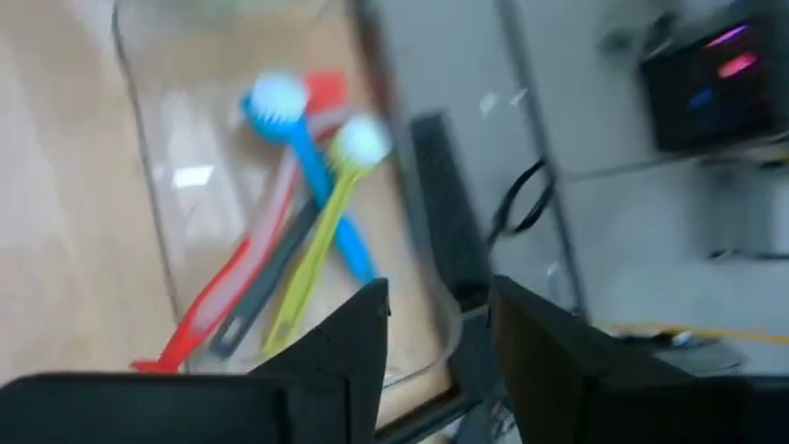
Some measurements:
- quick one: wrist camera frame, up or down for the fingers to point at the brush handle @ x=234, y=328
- Move the hand down.
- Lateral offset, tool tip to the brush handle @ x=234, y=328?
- I'd say 13.7 cm left.
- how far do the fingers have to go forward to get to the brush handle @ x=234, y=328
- Roughly 16.3 cm.
